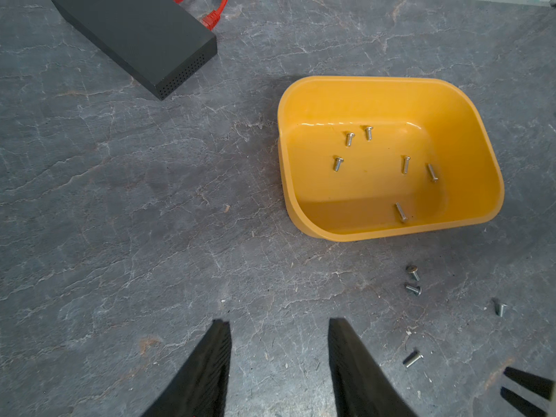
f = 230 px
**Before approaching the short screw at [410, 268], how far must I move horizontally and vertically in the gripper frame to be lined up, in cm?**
Right by 16.0 cm, down by 10.1 cm

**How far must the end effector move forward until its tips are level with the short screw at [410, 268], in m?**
0.151 m

